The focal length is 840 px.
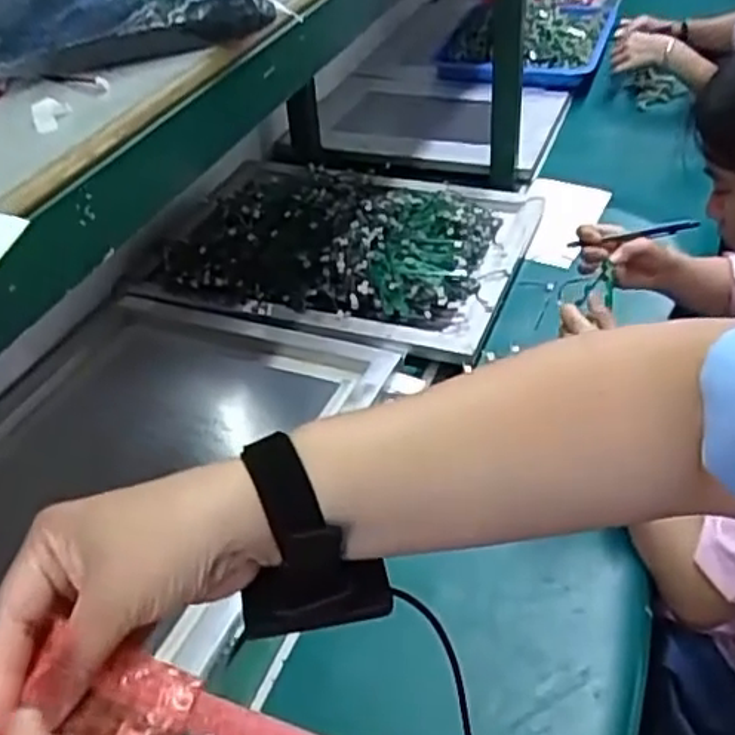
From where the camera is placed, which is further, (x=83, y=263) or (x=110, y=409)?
(x=110, y=409)

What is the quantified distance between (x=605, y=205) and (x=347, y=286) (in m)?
0.546

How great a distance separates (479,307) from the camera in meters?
1.095

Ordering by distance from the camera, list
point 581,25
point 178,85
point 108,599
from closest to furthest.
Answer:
1. point 108,599
2. point 178,85
3. point 581,25

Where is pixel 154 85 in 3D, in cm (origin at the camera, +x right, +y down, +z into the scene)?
(-13.7, -18.1, 55.2)

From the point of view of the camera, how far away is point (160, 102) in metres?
0.529

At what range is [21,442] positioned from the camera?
0.980m

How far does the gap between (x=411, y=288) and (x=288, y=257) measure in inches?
6.58

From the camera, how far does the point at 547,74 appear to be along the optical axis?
170.5 cm

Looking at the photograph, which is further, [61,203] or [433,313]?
[433,313]

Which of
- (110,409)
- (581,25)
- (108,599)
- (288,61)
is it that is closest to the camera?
(108,599)

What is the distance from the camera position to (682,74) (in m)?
1.735

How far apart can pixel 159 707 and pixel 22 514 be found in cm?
67.7

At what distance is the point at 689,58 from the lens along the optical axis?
1.728 meters

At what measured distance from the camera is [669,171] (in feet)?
4.766

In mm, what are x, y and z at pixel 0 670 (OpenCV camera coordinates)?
(-144, 119, 327)

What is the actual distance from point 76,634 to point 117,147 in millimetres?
298

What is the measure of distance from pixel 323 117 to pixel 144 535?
128.9 centimetres

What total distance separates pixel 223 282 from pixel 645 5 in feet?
6.775

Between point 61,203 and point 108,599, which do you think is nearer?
point 108,599

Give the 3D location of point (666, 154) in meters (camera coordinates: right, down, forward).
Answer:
(0.517, -0.367, 1.473)

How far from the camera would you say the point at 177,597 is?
0.340 metres

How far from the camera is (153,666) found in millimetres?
341
